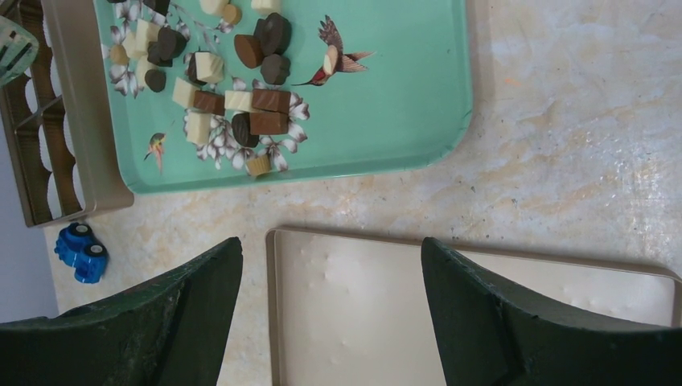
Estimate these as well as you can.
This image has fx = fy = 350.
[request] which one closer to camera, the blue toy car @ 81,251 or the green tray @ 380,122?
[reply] Pretty sure it's the green tray.
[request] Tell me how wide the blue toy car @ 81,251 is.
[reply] Roughly 5.9 centimeters.
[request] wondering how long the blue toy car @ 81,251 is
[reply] Estimated 9.4 centimeters.
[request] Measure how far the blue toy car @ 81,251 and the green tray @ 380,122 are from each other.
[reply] They're about 50.6 centimeters apart.
